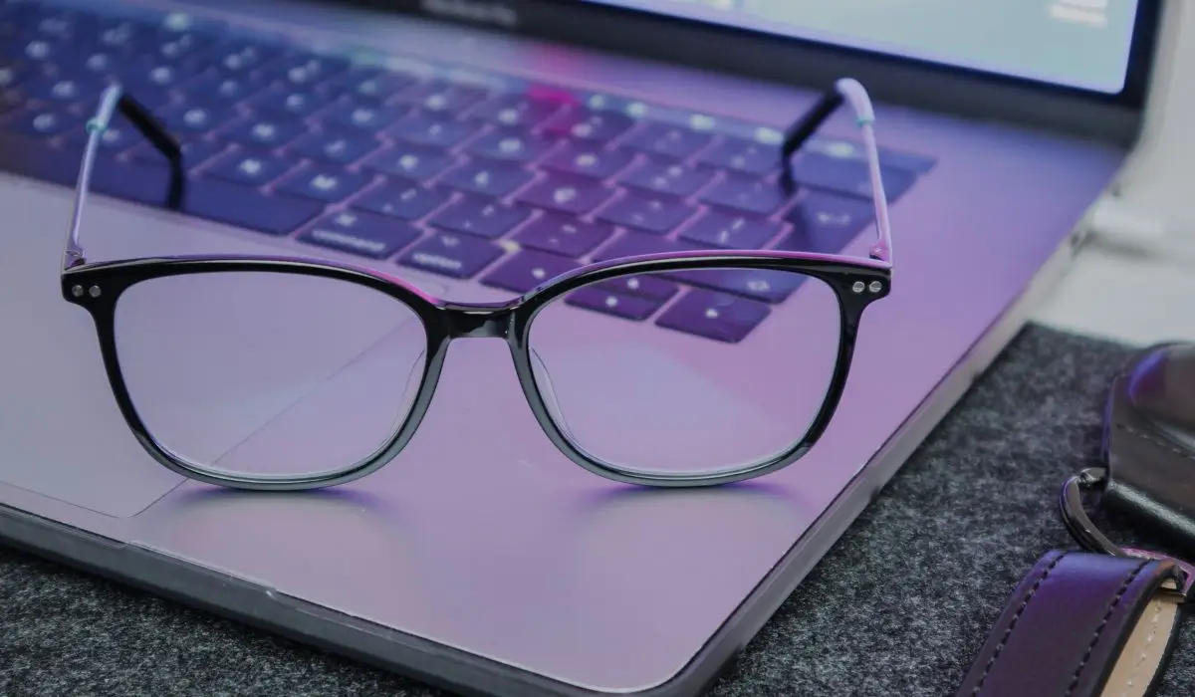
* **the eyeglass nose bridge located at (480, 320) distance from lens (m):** 0.347
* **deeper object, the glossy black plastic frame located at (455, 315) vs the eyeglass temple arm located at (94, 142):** eyeglass temple arm
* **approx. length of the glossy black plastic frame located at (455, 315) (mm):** 131
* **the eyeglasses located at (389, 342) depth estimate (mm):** 378
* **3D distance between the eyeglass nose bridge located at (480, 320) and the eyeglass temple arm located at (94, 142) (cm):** 10.2
